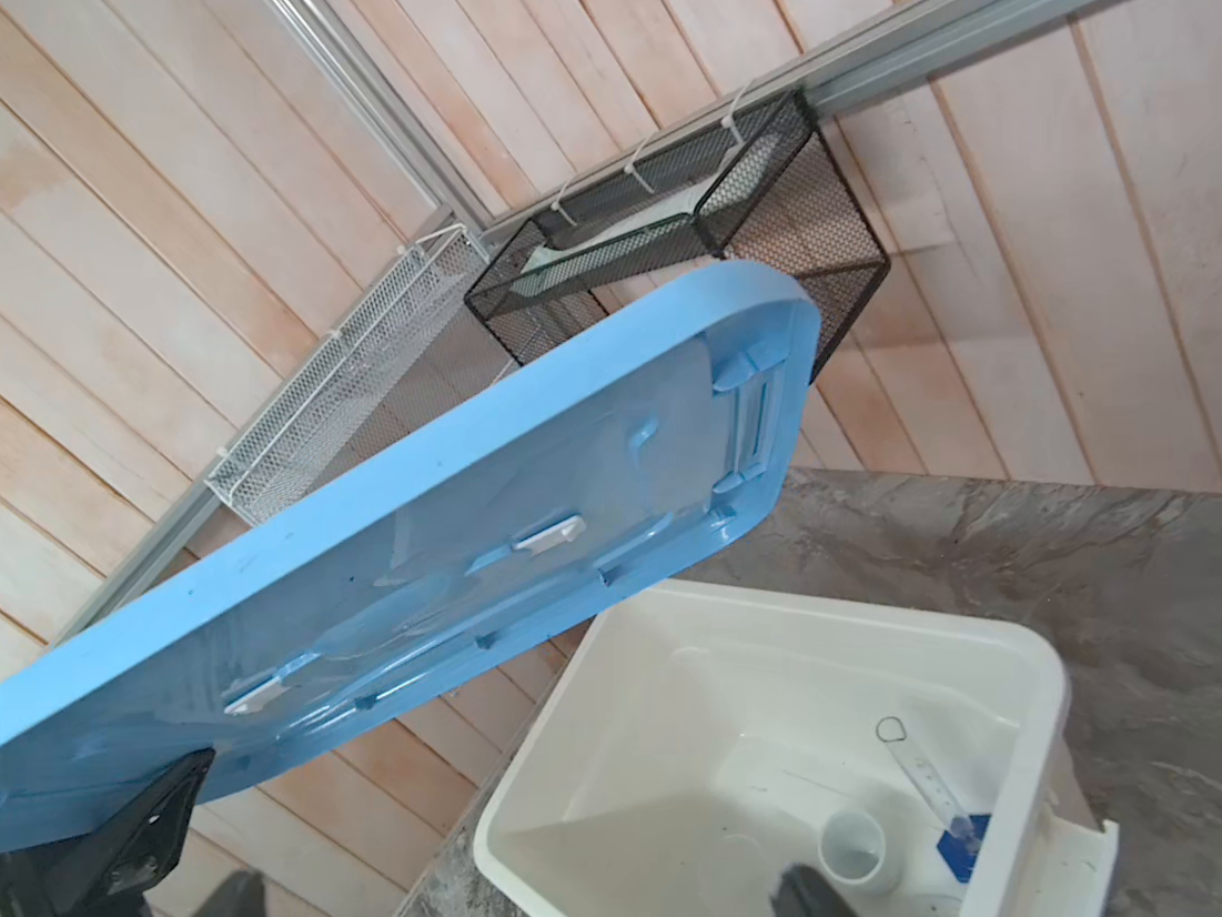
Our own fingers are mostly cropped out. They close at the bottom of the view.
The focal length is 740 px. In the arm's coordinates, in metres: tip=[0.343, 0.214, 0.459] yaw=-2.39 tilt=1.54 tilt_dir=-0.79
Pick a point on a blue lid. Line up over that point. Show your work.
Blue lid: at (609, 462)
Where the gripper would land: below the image
Error right in the image ≈ 0.014 m
Error up in the image ≈ 0.141 m
Image right, in the arm's axes = (cos(yaw), sin(yaw)) = (cos(-2.39), sin(-2.39)) = (-0.731, -0.683)
Image up, in the arm's axes = (-sin(yaw), cos(yaw)) = (0.683, -0.731)
Move = error right × image right + error up × image up = 0.014 × (-0.731, -0.683) + 0.141 × (0.683, -0.731) = (0.086, -0.113) m
Goal = tip + move = (0.343, 0.214) + (0.086, -0.113) = (0.429, 0.101) m
Length of the move = √(0.086² + (-0.113)²) = 0.142 m
Lined up before moving (within 0.02 m)? 0.142 ≥ 0.02, so no
